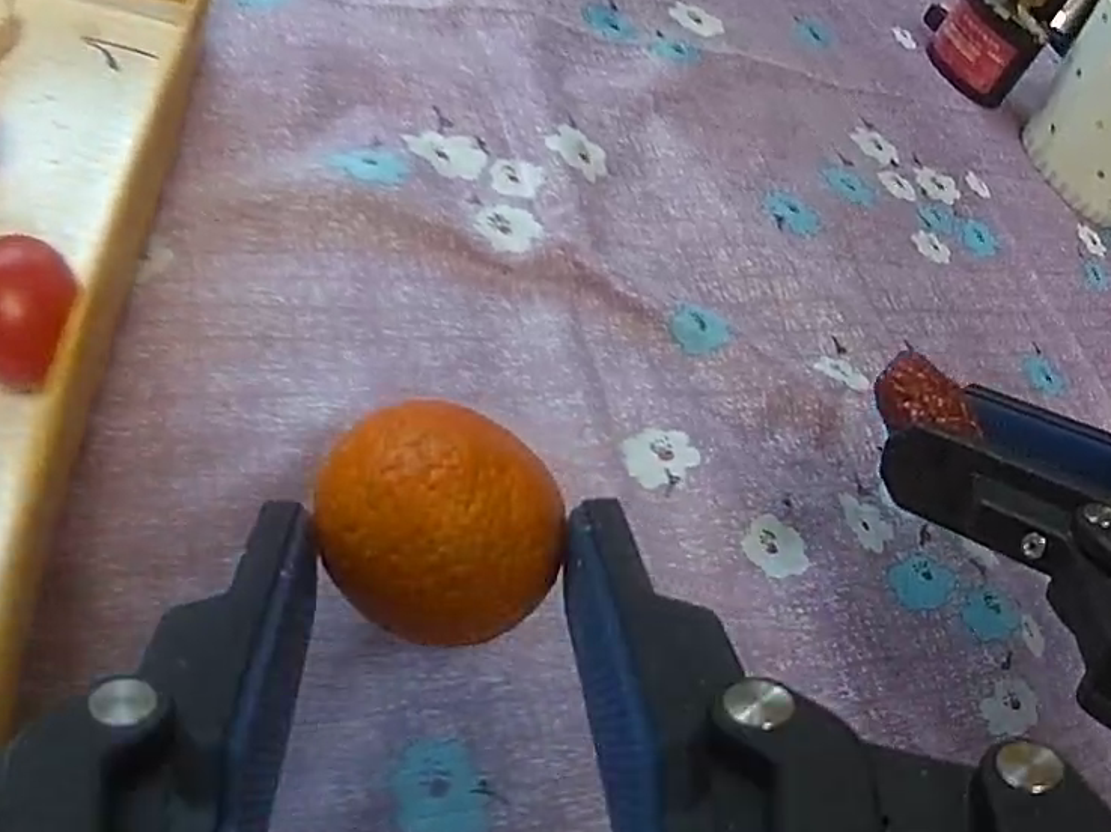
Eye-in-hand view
Is the width of the orange mandarin under 10 millimetres? True or false? false
If a person carried the orange mandarin to the yellow tray at x=133, y=155, would they be moving it farther from the camera or closer to the camera? farther
the move from the yellow tray at x=133, y=155 to the small dark red jar at x=992, y=32 in camera left/right, up/down, forward/back? [mm] A rough figure will do. right: 373 millimetres, up: 112 millimetres, forward: 239 millimetres
which way should the red tomato at x=15, y=306 move sideways to be horizontally centered in the image? one word please. right
The orange mandarin stays put; if you carried the yellow tray at x=133, y=155 there, would you move it right or left across the image? right
